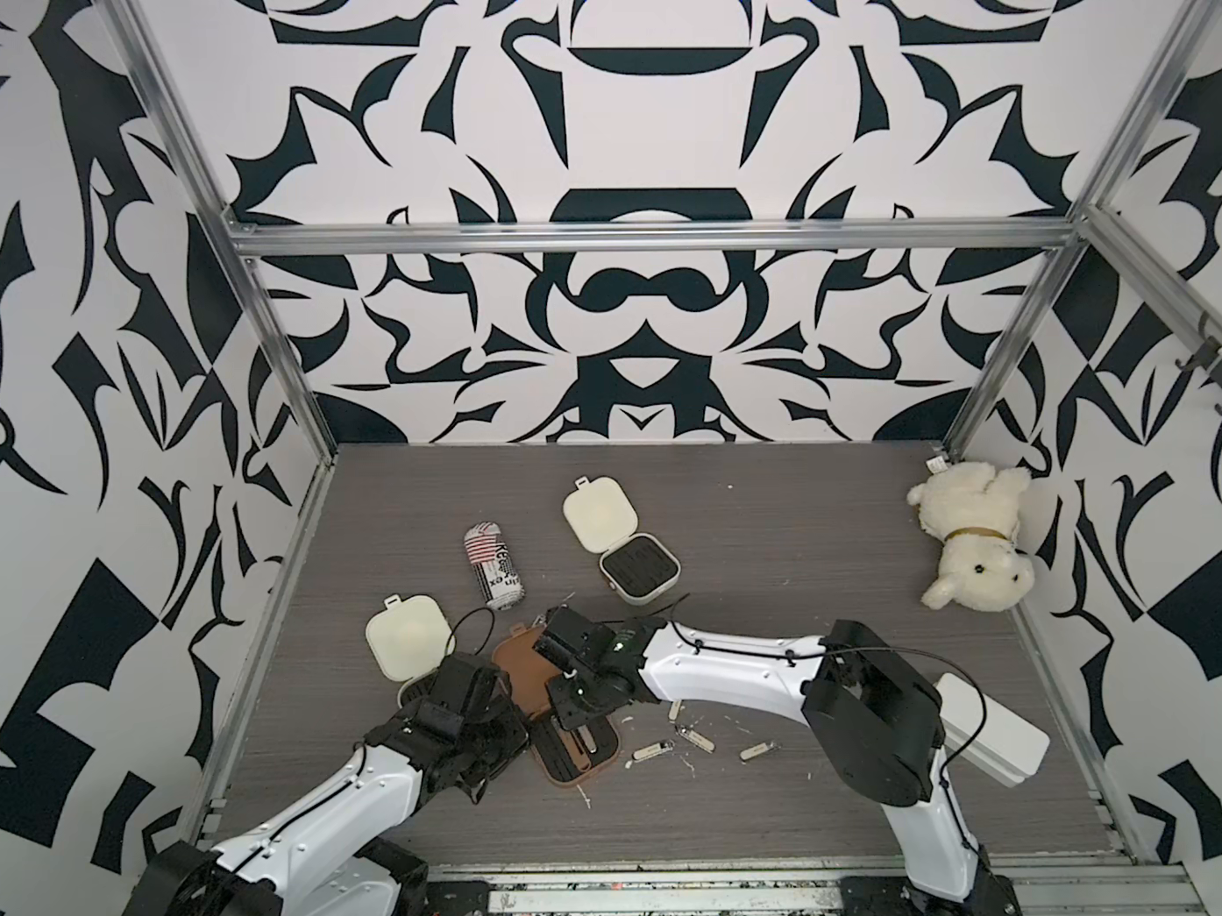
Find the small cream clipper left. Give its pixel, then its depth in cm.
(655, 750), 87.7 cm
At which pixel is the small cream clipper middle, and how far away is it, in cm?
(707, 743), 88.0 cm
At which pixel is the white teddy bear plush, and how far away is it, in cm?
(974, 508), 103.0 cm
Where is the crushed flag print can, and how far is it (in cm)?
(502, 583), 100.0 cm
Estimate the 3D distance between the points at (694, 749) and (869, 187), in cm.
79.8
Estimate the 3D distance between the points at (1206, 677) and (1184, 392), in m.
0.329
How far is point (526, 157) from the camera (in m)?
0.874
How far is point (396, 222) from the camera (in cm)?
93.9
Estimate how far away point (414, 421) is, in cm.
123.0
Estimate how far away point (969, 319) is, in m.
1.056
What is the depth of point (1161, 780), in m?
0.816
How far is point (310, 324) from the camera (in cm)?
106.5
